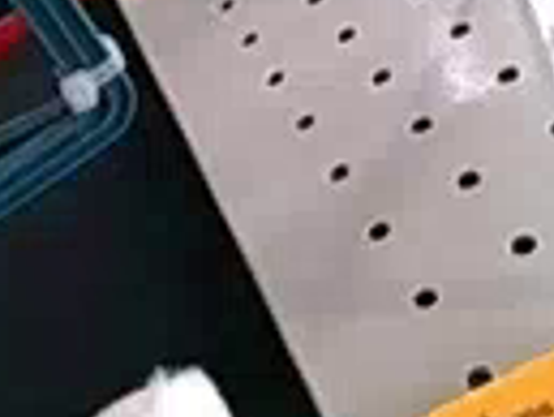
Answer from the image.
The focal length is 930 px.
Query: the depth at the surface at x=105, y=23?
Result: 44.6 centimetres
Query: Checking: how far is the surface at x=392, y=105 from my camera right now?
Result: 32.3 centimetres
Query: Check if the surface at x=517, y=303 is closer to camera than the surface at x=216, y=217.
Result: yes
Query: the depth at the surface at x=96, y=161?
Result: 38.8 centimetres
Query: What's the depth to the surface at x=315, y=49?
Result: 35.5 centimetres
